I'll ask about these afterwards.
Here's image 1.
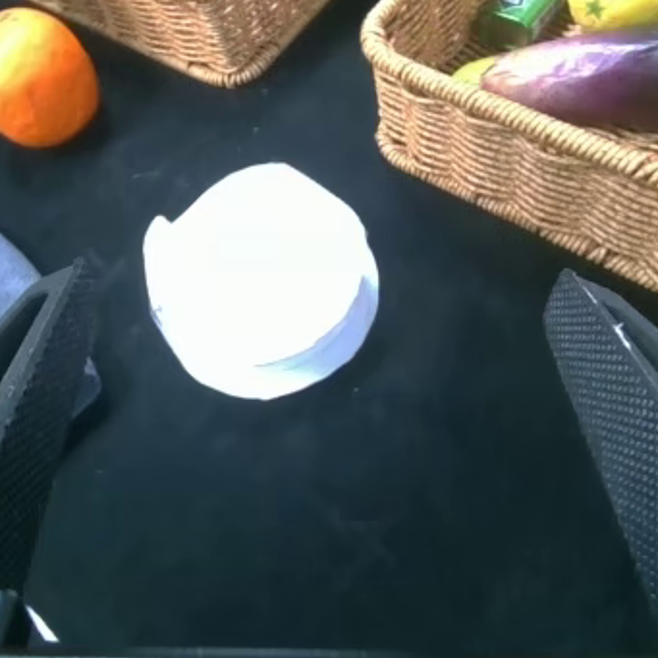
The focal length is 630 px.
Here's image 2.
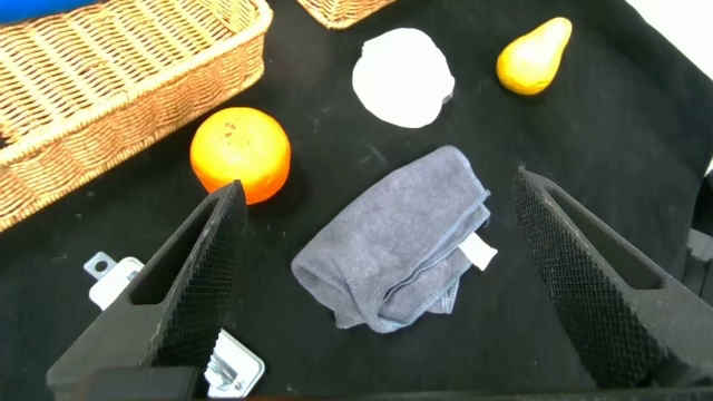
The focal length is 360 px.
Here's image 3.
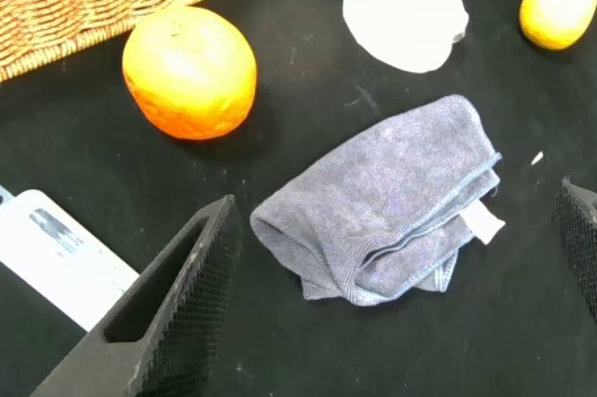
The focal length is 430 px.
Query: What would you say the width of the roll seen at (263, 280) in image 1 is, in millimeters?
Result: 100
